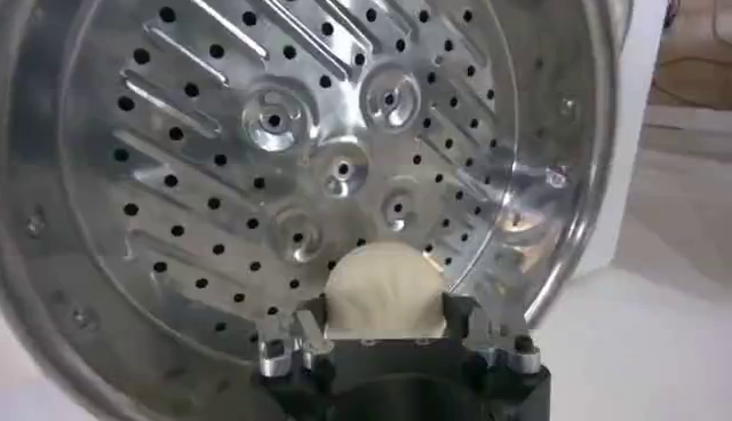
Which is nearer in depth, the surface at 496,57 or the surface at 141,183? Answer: surface at 141,183
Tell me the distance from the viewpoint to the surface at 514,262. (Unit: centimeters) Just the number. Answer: 28
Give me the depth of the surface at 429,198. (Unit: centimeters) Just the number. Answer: 27
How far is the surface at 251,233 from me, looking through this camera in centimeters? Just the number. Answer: 22
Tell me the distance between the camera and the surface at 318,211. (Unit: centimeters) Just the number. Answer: 24
